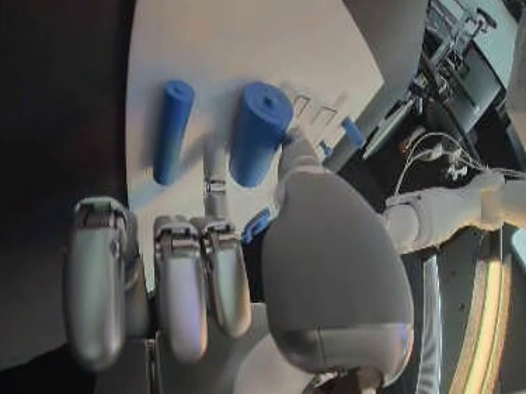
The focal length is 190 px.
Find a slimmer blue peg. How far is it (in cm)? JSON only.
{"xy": [173, 129], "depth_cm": 8.0}
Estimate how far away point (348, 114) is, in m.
0.268
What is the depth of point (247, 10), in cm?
7.4
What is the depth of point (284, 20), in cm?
8.8
